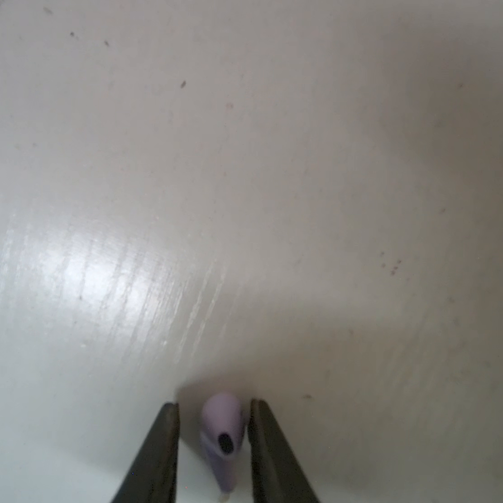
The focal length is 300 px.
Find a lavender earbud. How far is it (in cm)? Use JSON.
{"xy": [222, 420], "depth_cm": 9.1}
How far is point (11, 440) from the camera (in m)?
0.106
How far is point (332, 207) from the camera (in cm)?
8.7
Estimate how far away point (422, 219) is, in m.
0.085
